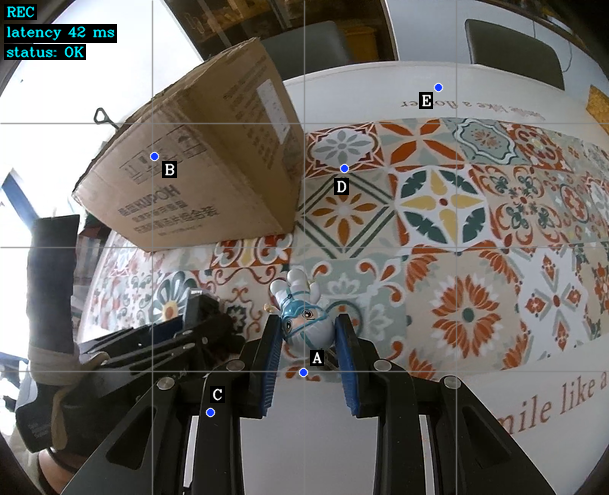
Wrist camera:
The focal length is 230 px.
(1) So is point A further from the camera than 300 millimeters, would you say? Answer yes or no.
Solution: no
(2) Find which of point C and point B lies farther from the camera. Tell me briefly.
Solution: Point B, I'd say.
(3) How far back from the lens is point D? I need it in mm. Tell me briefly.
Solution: Depth: 232 millimeters.
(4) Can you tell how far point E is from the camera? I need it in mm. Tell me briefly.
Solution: About 267 millimeters from the camera.
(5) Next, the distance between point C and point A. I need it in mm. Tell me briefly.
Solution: Approximately 110 millimeters.
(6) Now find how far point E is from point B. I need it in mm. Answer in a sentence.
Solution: It comes to 418 millimeters.
